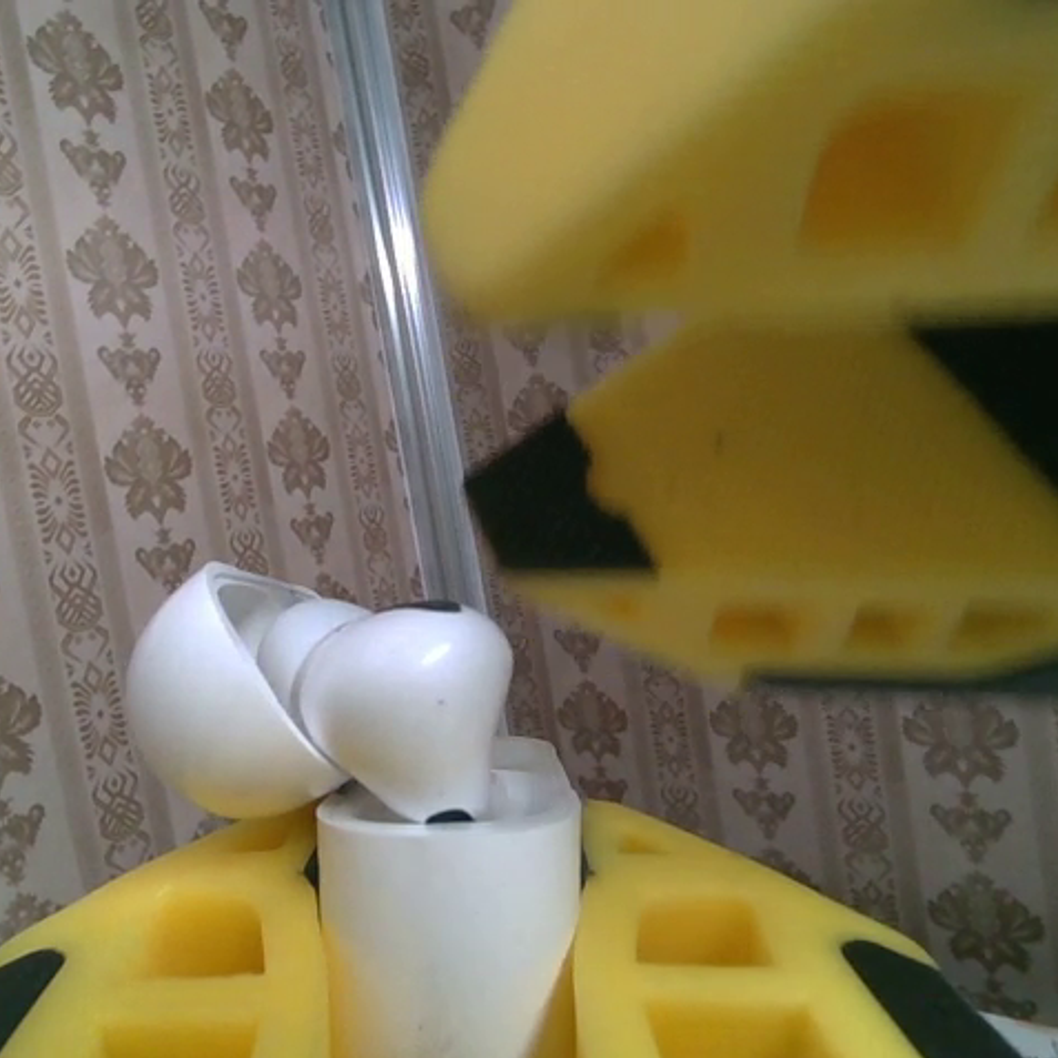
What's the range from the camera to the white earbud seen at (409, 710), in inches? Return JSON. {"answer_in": 2.7}
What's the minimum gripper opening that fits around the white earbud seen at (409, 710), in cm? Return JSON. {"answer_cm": 1.7}
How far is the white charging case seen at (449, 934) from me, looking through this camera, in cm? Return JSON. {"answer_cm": 6.7}
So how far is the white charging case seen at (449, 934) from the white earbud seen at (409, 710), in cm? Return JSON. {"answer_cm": 1.7}
